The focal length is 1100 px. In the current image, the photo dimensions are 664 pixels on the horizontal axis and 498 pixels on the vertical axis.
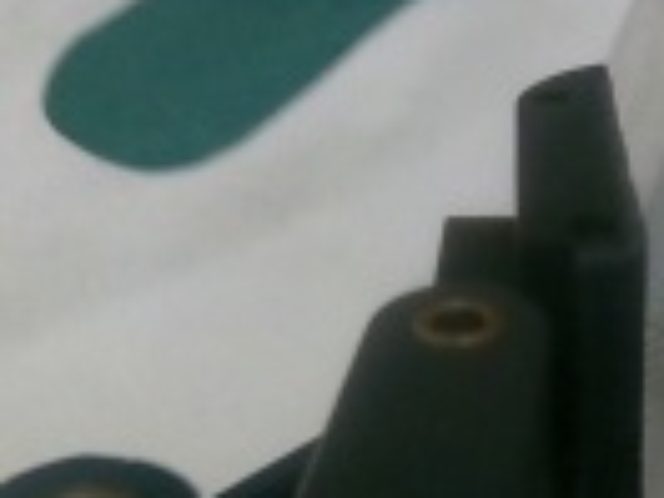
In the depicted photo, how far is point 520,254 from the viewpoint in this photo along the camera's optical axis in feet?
0.297

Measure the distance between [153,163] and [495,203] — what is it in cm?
6.4

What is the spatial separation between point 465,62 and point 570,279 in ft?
0.478

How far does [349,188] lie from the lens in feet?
0.692

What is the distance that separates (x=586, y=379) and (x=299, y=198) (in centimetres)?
12.7

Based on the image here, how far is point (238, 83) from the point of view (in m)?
0.224

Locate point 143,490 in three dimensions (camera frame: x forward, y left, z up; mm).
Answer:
(70, 11, -15)

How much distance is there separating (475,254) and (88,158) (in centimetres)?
13.5

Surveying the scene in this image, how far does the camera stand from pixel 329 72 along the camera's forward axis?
22.4 centimetres

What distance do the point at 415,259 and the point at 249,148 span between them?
0.039 m

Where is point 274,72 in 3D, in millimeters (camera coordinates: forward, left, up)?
(225, 10, 35)

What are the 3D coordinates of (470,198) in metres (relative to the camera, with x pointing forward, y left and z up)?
(0.209, -0.027, 0.010)

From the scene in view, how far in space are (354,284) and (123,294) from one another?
0.039 meters

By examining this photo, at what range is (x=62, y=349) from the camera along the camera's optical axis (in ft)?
0.649

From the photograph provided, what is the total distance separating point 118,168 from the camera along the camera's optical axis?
0.216 m

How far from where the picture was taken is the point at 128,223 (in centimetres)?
20.9

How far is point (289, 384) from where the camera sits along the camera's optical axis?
0.632 feet

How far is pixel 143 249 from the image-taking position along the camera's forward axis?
20.6cm
